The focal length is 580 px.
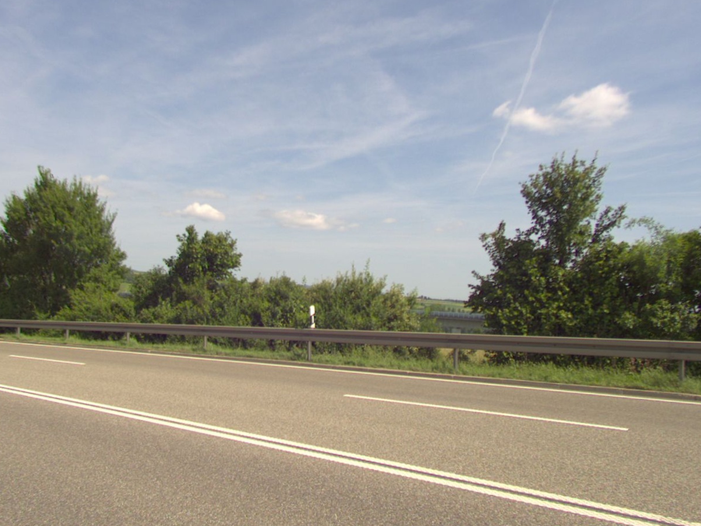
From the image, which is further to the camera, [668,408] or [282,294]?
[282,294]

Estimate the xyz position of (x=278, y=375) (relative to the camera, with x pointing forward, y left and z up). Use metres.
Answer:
(12.34, 1.56, -2.36)

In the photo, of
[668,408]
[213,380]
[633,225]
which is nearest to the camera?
[668,408]

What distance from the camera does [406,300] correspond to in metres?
17.9

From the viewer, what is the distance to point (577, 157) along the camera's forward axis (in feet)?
47.5

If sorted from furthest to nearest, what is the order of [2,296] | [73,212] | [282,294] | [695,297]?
[2,296] > [73,212] > [282,294] > [695,297]

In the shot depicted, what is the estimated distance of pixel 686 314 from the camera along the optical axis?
12453 mm

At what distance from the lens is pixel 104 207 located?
29.0 m

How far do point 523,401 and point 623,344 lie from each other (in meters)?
2.69

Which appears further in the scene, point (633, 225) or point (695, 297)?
point (633, 225)

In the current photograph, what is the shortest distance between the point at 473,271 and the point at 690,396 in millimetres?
7017

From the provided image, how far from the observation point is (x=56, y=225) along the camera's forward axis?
26.1m

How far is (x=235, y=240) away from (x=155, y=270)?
3801 mm

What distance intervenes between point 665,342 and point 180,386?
9686 mm

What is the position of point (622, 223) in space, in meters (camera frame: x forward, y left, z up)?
(14.49, -6.28, 0.86)

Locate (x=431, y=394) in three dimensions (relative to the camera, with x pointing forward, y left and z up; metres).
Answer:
(9.76, -1.31, -2.12)

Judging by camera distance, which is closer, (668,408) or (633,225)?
(668,408)

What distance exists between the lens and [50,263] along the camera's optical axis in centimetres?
2733

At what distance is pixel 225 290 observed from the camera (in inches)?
883

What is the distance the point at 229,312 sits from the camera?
19882 mm

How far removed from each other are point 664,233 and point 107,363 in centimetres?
1357

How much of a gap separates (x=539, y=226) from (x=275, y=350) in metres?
8.10

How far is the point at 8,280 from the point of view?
1221 inches
